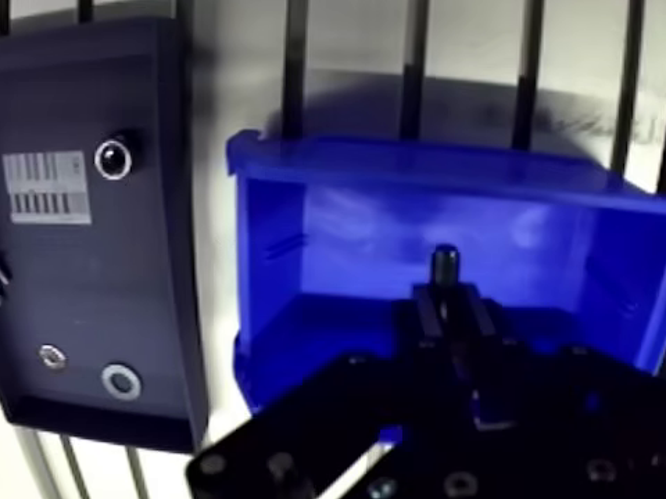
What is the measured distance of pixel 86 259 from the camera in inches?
9.66

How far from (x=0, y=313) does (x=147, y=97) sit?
0.155 meters

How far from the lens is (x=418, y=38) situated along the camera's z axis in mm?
214

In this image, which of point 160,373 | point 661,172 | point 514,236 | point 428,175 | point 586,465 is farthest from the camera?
point 661,172

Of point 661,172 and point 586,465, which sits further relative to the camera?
point 661,172

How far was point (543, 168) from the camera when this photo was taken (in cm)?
19.1

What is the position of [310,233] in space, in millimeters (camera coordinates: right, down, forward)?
(-10, -7, 239)

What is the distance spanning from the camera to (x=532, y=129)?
0.219 metres

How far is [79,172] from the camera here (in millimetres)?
229

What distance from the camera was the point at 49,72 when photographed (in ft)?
0.697

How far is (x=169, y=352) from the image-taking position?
26.2 cm

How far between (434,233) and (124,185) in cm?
14.4

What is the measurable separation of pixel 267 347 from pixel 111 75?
0.139m

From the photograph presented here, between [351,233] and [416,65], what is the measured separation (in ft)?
0.262

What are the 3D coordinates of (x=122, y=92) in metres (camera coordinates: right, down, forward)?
(-0.093, -0.069, 0.215)

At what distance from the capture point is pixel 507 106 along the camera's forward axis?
8.50 inches

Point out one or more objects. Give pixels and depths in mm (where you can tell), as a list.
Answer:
- black tray (70,305): 256 mm
- blue bin (318,250): 242 mm
- dark ring (114,157)
- white barcode label (46,187): 233 mm
- pale washer (121,383): 271 mm
